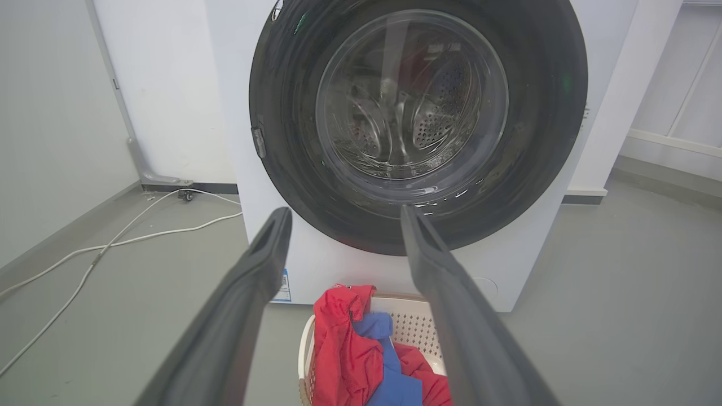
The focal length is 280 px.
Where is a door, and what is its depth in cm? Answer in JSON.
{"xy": [541, 112], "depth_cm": 39.8}
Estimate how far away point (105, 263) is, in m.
0.829
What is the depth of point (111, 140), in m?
1.007
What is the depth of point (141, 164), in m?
1.136
